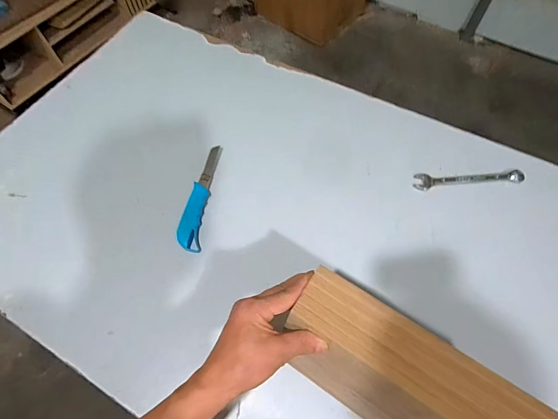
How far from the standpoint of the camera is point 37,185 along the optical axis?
62.2 centimetres

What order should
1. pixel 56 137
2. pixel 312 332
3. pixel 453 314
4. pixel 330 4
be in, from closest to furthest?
pixel 312 332 < pixel 453 314 < pixel 56 137 < pixel 330 4

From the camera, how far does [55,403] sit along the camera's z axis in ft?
4.243

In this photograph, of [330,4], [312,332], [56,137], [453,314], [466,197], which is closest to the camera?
[312,332]

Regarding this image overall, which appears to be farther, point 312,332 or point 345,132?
point 345,132

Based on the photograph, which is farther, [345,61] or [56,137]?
[345,61]

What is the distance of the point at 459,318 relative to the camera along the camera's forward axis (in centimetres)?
52.2

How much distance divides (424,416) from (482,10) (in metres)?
2.574

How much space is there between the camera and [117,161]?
2.146 feet

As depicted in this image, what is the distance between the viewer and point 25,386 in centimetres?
126.6

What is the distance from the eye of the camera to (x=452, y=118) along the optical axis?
7.110 ft

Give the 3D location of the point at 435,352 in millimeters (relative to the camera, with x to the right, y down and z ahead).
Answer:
(156, 143, 333)

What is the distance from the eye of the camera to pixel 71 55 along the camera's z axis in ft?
6.459

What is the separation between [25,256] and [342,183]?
0.565 meters

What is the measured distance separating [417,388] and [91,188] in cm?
60.4

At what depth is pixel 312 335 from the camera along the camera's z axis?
0.349 meters

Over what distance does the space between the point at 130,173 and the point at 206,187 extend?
0.523ft

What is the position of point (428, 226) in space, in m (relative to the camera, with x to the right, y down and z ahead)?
(0.257, 0.030, 0.573)

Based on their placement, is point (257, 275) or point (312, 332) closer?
point (312, 332)

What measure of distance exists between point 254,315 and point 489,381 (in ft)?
0.766

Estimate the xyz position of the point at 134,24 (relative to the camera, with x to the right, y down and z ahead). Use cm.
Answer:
(-36.1, -46.0, 83.2)

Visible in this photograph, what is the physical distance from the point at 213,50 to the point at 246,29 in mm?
1751

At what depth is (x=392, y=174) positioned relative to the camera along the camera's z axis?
61.7cm
